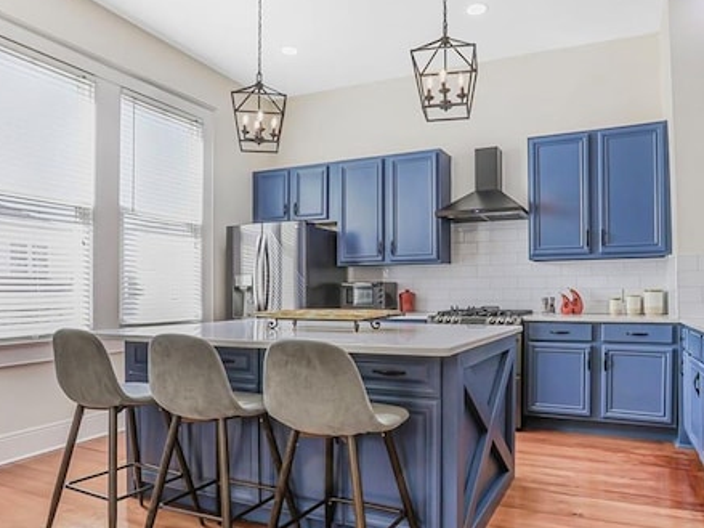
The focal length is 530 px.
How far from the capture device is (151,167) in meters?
4.80

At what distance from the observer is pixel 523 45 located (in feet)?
15.5

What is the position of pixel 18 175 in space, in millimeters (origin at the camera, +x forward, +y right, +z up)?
(3826, -2233, 584)

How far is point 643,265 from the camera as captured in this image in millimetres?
4281

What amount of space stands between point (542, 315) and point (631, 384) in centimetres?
86

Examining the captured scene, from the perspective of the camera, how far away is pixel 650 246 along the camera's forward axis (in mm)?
3945

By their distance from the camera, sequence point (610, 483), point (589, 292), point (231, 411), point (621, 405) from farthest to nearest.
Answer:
point (589, 292) > point (621, 405) > point (610, 483) > point (231, 411)

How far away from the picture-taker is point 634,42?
444cm

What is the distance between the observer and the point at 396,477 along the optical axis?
6.47 feet

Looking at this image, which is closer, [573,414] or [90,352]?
[90,352]

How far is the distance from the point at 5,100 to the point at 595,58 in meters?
4.56

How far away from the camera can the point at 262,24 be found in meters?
4.51

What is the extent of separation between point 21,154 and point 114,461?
2548 millimetres

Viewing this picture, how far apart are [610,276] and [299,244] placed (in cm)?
280

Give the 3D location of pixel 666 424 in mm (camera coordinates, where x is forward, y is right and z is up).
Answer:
(3627, 2306, -1176)

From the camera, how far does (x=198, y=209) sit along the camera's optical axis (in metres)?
5.27

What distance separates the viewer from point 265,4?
4153 millimetres

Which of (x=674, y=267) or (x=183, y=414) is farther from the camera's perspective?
(x=674, y=267)

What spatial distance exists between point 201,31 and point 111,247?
1944 mm

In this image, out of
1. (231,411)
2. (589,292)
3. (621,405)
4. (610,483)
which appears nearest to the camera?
(231,411)

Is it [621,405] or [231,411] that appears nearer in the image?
[231,411]

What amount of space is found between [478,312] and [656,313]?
142 cm

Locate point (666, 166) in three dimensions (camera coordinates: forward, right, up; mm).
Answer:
(3900, 2416, 751)
